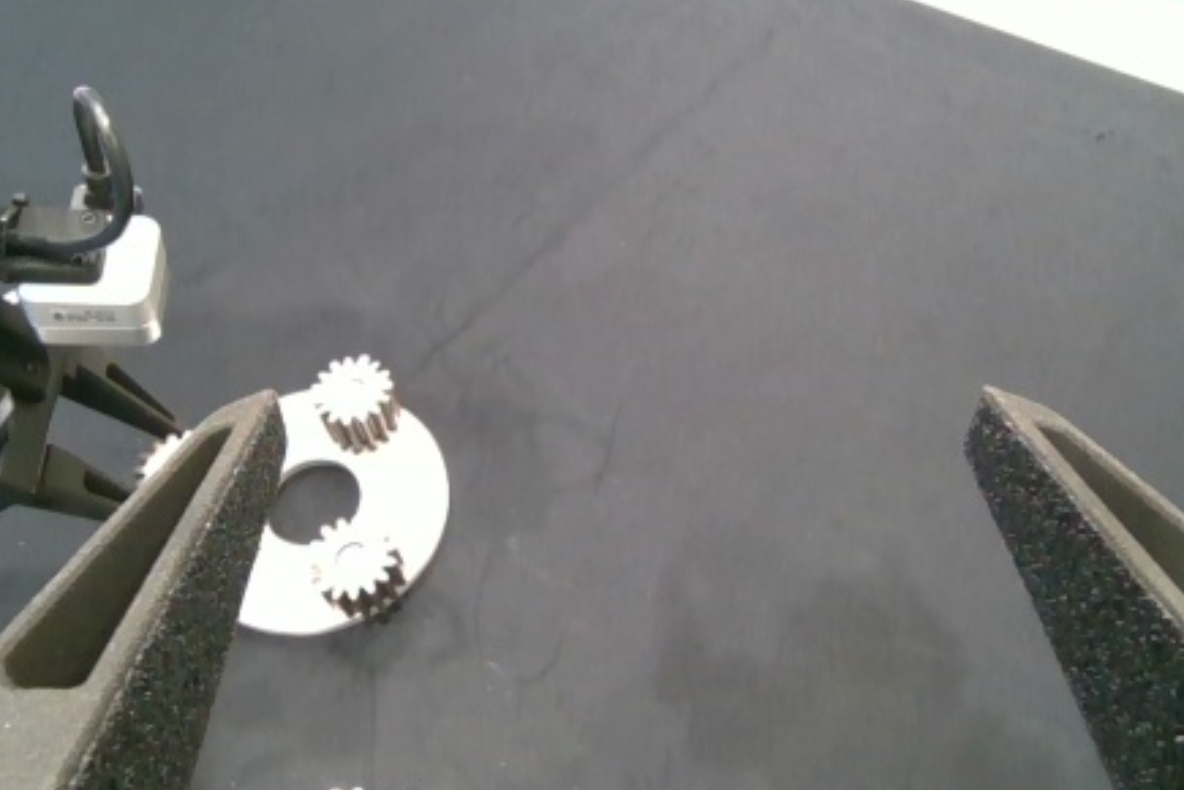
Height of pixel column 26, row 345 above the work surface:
15.1 centimetres
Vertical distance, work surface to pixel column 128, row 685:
32.9 centimetres
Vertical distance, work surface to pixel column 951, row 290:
0.0 centimetres
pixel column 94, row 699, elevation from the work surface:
33.1 centimetres
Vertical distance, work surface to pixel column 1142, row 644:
31.6 centimetres
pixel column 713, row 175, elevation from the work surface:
0.0 centimetres
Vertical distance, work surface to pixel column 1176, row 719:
31.8 centimetres
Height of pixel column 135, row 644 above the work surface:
32.8 centimetres
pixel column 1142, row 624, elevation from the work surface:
31.7 centimetres
